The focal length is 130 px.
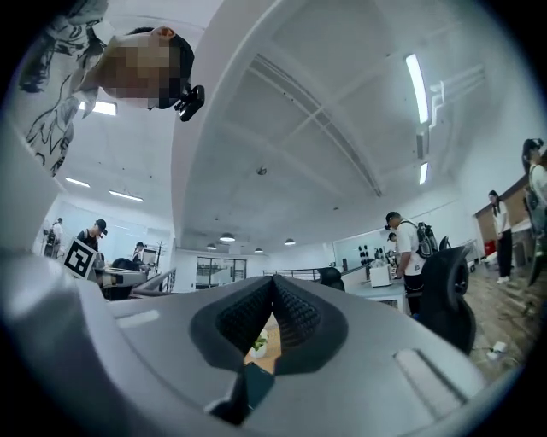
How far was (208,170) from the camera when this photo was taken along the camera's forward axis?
10.160ft

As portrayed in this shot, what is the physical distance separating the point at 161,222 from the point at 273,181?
4.78 m

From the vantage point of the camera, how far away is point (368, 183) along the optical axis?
142.07 inches

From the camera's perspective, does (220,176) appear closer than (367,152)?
No

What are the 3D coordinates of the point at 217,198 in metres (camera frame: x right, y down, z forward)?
(-1.992, -0.562, 4.344)

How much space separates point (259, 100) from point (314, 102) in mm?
875

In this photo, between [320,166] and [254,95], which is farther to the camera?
[320,166]

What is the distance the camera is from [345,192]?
4.38m

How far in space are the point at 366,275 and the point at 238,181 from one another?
160.82 inches

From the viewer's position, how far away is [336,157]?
286.9 centimetres

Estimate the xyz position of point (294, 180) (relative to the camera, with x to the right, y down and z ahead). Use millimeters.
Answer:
(609, -994, 3694)

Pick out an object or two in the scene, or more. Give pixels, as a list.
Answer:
- box [255, 386]

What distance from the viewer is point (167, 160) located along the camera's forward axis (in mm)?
2692

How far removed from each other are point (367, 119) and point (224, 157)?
3132 millimetres

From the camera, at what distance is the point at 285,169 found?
3.27 metres

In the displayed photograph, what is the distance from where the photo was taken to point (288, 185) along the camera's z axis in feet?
12.84

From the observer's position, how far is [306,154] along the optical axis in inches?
111.04

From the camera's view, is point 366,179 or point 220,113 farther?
point 366,179
